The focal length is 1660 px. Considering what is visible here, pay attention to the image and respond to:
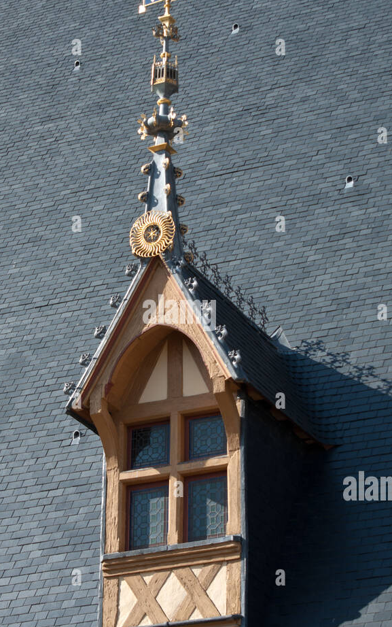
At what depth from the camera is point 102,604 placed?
14844 millimetres

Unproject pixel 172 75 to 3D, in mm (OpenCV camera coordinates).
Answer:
(-252, -2524, 17596)

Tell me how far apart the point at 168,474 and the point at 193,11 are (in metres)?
9.07

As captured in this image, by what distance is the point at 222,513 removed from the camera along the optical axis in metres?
14.9

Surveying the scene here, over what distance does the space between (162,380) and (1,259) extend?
4922 mm

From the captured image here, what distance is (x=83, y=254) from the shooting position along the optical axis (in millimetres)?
19442

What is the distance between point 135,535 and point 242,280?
380cm

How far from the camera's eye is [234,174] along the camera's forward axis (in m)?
19.5

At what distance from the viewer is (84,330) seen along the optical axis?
1830cm

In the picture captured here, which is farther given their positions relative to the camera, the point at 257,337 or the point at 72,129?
the point at 72,129

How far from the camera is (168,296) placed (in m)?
15.8

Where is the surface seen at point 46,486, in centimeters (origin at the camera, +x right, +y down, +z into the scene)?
(-152, 176, 1678)

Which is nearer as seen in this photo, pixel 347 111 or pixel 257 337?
pixel 257 337

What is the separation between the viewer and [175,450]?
1527 centimetres

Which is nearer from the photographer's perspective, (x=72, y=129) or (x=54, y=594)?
(x=54, y=594)

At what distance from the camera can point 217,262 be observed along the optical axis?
18299mm

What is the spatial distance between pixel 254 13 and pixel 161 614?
32.1 ft

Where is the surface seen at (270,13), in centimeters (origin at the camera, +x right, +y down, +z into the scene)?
(96, -389, 2157)

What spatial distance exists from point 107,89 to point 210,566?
9114 mm

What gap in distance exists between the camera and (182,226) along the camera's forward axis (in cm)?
1641

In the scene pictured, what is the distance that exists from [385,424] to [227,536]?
2.04 meters
